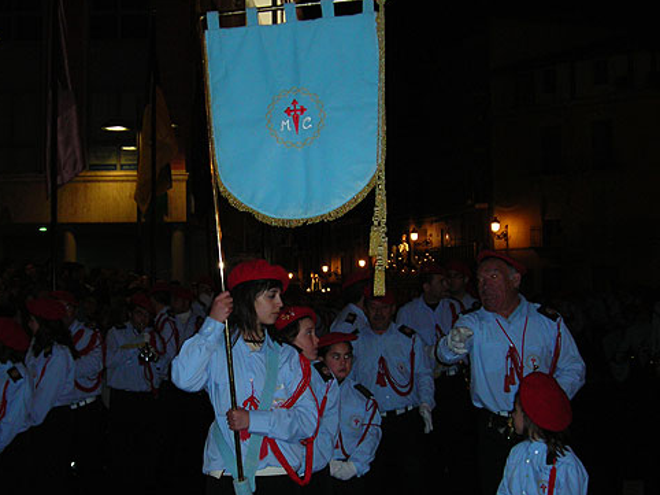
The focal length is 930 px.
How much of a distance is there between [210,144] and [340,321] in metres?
3.77

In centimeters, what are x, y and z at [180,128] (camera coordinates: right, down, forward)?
(-419, -333, 2572)

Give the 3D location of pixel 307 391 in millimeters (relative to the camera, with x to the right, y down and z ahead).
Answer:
(-119, 754, 4860)

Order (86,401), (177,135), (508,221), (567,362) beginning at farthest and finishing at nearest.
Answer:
1. (508,221)
2. (177,135)
3. (86,401)
4. (567,362)

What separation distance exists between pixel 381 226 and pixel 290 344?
85 cm

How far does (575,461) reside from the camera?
16.3 feet

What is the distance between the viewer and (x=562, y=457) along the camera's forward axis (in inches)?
194

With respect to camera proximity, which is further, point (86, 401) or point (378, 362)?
point (86, 401)

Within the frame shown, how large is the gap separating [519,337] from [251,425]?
260cm

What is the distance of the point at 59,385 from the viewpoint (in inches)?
294

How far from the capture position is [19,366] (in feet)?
22.6

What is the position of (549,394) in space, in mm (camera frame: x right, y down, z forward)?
(1163, 776, 4969)

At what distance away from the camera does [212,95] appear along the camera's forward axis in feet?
18.1

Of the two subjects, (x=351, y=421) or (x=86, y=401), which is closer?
(x=351, y=421)

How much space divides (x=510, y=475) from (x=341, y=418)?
5.56 ft

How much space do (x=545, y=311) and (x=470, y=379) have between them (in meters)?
0.71

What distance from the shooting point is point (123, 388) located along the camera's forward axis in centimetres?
1041

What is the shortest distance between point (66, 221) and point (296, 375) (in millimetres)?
22232

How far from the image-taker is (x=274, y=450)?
473 cm

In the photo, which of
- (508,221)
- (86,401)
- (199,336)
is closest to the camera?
(199,336)

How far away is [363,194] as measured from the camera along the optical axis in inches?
211

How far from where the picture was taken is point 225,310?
4.52 meters
